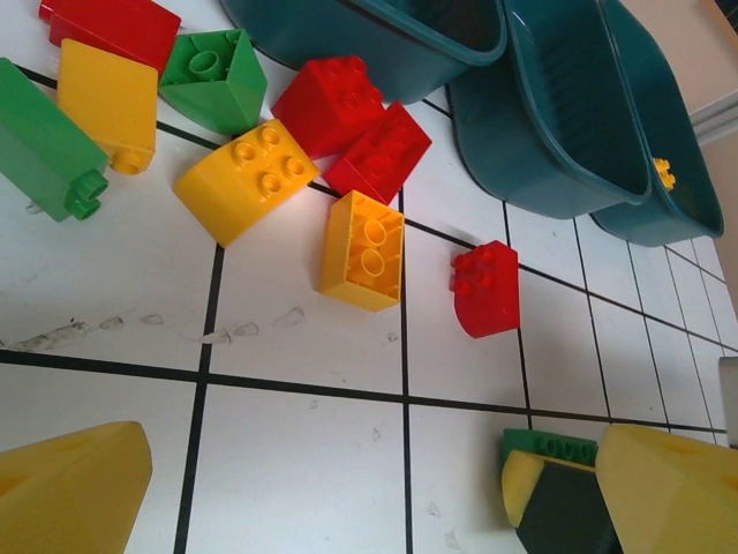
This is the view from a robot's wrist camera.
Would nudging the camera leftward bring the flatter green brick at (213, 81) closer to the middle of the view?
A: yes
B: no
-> A
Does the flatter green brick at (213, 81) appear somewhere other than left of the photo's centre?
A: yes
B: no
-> B
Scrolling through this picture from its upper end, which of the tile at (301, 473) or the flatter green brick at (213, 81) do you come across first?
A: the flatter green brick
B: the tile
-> A
